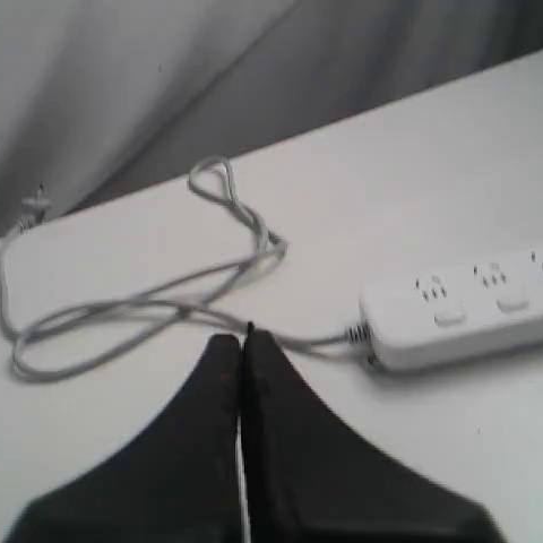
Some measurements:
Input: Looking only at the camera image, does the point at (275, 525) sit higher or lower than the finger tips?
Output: The point at (275, 525) is lower in the camera image.
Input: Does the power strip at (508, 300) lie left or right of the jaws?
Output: Relative to the gripper, the power strip at (508, 300) is on the right.
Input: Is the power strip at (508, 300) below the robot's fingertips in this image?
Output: No.
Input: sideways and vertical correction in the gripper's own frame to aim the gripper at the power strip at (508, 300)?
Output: Aligning the claw with the power strip at (508, 300) in the gripper frame takes 17.0 cm to the right and 8.4 cm down.
